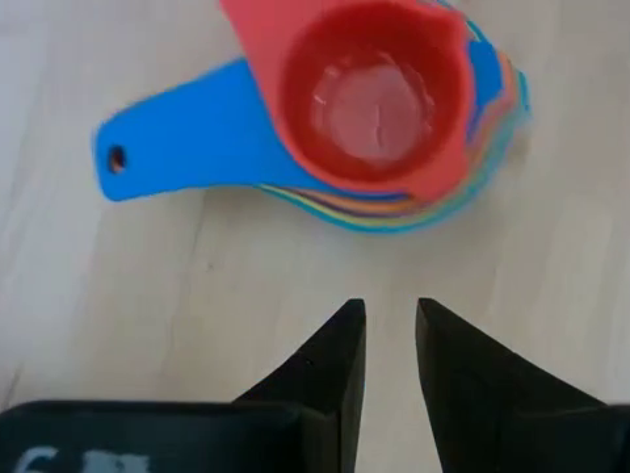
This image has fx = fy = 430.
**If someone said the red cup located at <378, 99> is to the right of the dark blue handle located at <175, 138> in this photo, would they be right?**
yes

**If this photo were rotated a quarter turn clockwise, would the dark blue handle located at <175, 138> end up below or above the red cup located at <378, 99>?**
above

